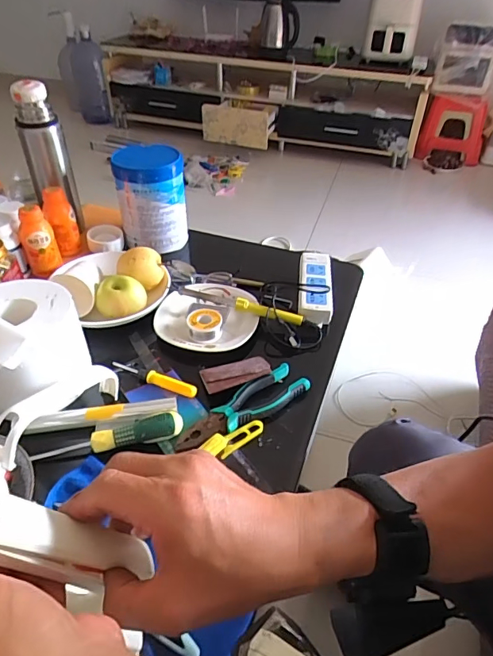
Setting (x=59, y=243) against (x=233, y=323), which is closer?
(x=233, y=323)

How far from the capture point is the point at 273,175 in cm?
210.7

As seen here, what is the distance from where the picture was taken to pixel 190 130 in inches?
90.52

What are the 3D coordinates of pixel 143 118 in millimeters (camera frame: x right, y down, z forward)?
(-524, -1063, 2284)

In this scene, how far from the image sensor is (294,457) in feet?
1.785

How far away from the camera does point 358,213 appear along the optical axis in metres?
2.101

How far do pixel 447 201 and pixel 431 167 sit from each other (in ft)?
0.633

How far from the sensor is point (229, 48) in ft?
7.341

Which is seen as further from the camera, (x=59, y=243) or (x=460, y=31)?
(x=460, y=31)

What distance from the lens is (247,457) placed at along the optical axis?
1.764 ft

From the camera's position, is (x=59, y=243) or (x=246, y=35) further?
(x=246, y=35)

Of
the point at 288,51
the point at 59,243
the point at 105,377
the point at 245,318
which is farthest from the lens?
the point at 288,51

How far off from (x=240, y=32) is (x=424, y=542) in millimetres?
2397

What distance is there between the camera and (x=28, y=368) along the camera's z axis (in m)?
0.527

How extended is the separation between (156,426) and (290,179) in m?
1.806

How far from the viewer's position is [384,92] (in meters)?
2.166

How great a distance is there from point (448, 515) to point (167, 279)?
575 mm

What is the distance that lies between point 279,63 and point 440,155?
0.876 meters

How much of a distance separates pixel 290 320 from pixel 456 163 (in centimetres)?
190.8

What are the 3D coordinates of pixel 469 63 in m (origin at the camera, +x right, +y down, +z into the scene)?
(0.960, -1.141, 1.908)

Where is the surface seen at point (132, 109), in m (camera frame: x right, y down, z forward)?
(-0.576, -1.105, 2.271)

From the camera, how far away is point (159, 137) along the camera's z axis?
2.299 metres

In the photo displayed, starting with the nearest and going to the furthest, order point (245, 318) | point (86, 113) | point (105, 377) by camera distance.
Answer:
point (105, 377), point (245, 318), point (86, 113)
